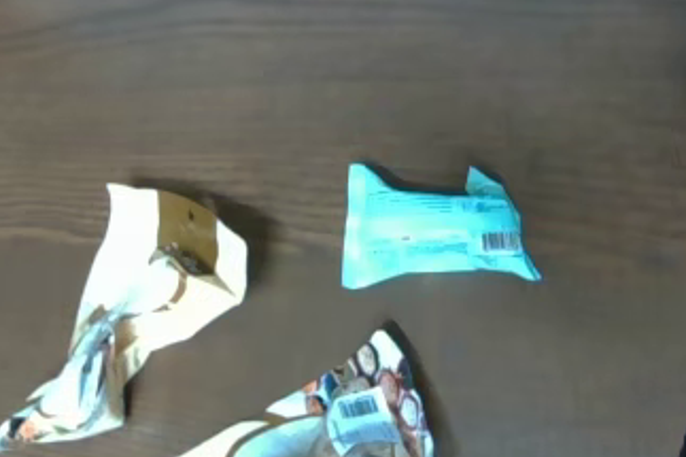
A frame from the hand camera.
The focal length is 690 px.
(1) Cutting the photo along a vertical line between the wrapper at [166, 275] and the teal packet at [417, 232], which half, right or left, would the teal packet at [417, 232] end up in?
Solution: right
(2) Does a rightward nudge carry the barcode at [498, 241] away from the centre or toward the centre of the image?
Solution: away from the centre
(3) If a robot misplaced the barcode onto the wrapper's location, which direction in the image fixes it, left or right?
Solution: right
